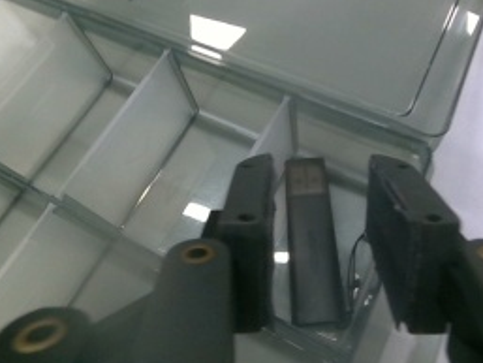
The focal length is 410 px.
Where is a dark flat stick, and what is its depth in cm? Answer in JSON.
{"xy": [314, 239], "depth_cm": 14.3}
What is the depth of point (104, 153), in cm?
13.5
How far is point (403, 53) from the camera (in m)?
0.188
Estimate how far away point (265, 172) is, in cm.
9.5
